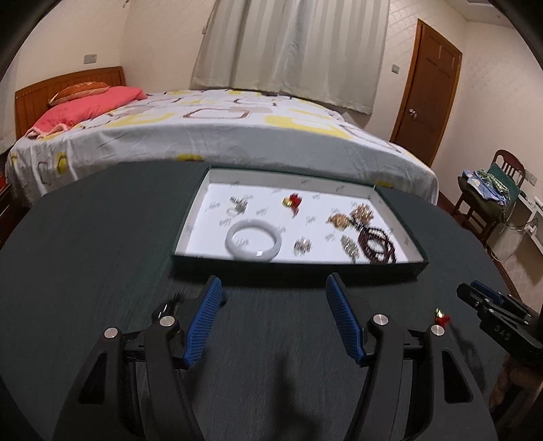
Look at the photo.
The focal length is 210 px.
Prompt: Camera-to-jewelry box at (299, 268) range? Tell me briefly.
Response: The camera is 205 mm from the jewelry box at (299, 268).

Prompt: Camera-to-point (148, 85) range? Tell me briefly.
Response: The camera is 1380 mm from point (148, 85).

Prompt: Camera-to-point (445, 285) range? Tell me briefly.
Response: The camera is 245 mm from point (445, 285).

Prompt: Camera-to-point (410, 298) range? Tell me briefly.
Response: The camera is 223 mm from point (410, 298).

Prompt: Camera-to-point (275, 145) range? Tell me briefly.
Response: The camera is 505 mm from point (275, 145).

